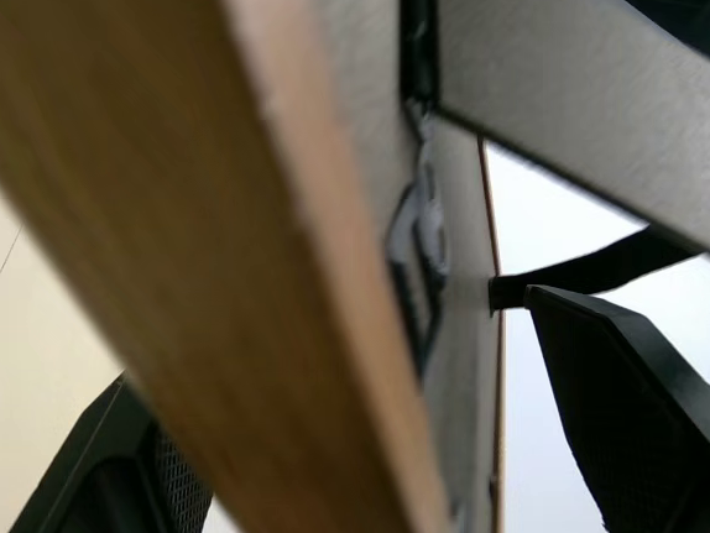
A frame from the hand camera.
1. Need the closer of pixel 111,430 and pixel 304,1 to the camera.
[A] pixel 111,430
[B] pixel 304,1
[B] pixel 304,1
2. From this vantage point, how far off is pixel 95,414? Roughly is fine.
6 cm
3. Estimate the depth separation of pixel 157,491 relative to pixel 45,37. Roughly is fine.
3 cm
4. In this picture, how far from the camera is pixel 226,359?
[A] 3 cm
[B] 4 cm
[B] 4 cm
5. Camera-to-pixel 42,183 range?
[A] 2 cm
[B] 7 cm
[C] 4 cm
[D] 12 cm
[C] 4 cm
